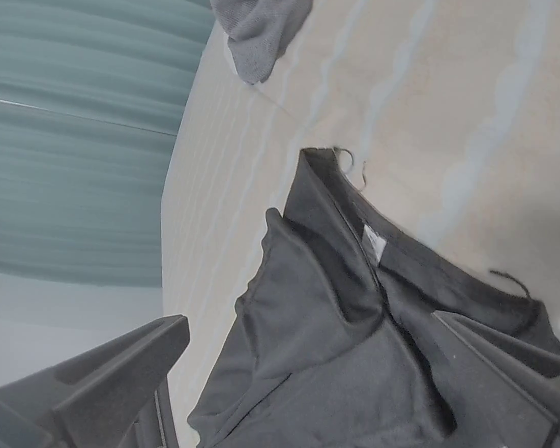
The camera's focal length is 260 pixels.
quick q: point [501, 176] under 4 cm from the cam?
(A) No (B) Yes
A

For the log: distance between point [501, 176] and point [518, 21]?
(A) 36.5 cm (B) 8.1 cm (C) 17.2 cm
B

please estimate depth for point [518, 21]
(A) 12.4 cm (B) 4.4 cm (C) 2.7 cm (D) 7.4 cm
D

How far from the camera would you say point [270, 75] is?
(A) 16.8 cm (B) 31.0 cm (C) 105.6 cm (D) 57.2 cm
B

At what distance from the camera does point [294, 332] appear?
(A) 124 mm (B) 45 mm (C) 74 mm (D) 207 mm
D

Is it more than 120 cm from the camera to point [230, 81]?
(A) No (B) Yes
A

